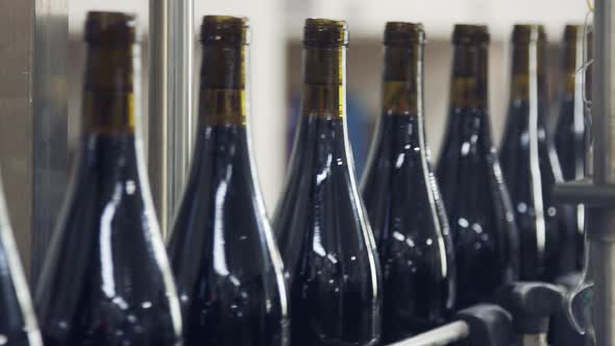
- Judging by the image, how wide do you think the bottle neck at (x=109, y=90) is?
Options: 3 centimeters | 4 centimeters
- 3 centimeters
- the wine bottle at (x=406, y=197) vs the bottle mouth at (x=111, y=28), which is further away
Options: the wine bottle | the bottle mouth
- the wine bottle
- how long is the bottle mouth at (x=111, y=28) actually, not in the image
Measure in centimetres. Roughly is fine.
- 3 centimeters
